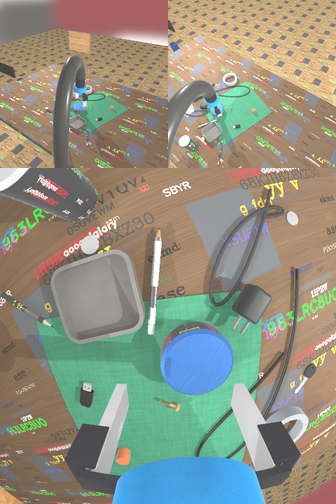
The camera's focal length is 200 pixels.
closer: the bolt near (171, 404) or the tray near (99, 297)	The tray
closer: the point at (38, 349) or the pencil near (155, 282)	The pencil near (155, 282)
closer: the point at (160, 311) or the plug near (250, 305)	The plug near (250, 305)
